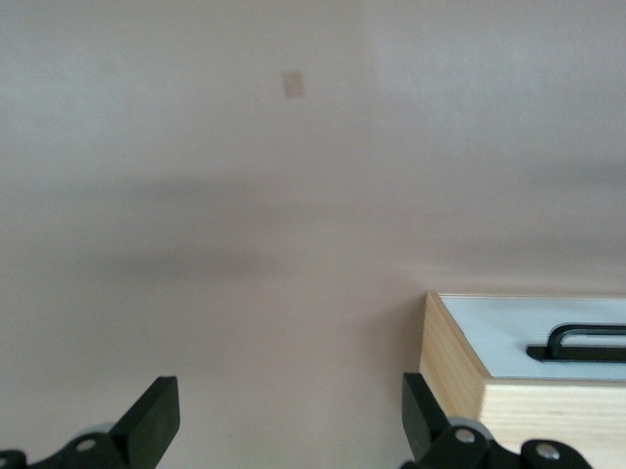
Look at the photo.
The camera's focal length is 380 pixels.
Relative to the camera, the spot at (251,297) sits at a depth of 54.1 centimeters.
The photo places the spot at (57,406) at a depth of 60.0 centimeters.
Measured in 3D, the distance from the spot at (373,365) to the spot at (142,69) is 50.9 centimeters.
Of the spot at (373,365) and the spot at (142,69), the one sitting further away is the spot at (373,365).
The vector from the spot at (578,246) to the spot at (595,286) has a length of 6.8 centimeters.
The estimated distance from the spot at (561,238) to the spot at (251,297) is 43.3 centimeters.
